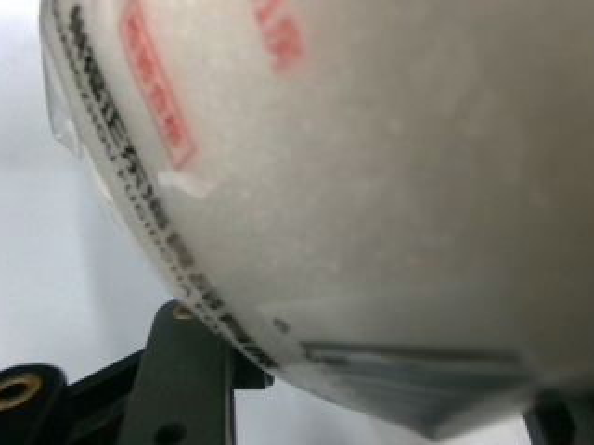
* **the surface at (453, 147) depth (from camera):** 3.7 cm.
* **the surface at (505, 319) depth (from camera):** 4.3 cm.
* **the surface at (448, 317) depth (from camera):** 4.5 cm.
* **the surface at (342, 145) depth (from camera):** 4.2 cm.
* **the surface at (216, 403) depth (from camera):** 6.0 cm.
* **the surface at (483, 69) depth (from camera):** 3.5 cm.
